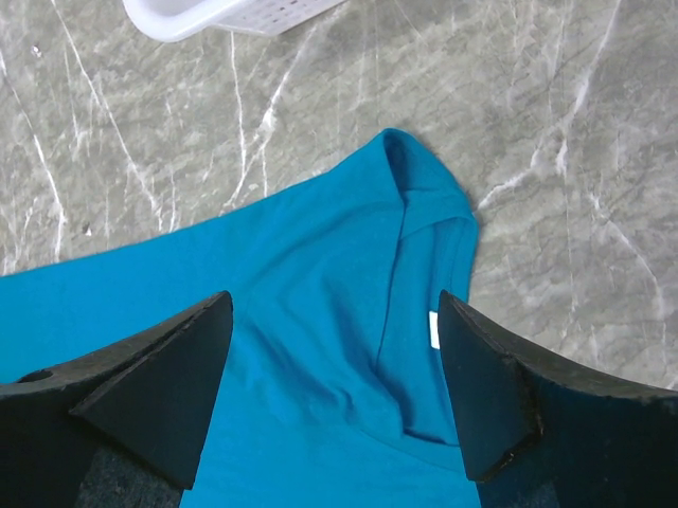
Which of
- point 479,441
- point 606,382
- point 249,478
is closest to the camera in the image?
point 606,382

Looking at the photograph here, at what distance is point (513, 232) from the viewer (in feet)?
0.896

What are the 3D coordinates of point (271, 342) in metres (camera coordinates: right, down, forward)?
(-0.063, 0.075, 0.345)

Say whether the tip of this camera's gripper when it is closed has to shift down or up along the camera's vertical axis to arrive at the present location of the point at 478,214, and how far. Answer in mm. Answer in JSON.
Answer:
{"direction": "up", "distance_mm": 44}

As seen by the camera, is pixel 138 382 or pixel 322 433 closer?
pixel 138 382

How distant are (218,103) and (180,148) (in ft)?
0.180

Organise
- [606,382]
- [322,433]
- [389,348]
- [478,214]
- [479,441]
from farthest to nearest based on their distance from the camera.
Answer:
[322,433] > [389,348] > [478,214] > [479,441] > [606,382]

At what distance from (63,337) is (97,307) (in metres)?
0.067

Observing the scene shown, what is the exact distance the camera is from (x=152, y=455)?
89 millimetres

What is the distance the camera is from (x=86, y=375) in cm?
7.5

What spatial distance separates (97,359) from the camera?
0.087 meters

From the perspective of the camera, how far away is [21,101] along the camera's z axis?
44.2 cm

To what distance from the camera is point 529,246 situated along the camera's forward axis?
0.270 m

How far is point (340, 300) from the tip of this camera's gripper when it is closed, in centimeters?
17.1

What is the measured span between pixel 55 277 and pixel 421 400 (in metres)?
0.397

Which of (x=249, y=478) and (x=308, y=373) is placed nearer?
(x=308, y=373)

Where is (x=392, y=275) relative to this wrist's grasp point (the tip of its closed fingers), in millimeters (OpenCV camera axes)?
(38, -1, 154)

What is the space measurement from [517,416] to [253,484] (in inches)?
13.85

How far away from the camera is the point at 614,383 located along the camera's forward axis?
0.071 metres

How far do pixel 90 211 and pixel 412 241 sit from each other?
329 mm

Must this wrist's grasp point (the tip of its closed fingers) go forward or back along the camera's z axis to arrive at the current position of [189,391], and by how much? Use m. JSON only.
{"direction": "back", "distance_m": 0.040}

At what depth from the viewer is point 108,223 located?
1.336 ft

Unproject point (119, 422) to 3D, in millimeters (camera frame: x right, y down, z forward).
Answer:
(-42, 32, 77)

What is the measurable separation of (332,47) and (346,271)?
16.9 cm

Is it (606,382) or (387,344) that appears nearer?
(606,382)

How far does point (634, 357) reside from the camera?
0.828 ft

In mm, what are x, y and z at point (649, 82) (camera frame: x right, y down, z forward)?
(177, -99, 241)
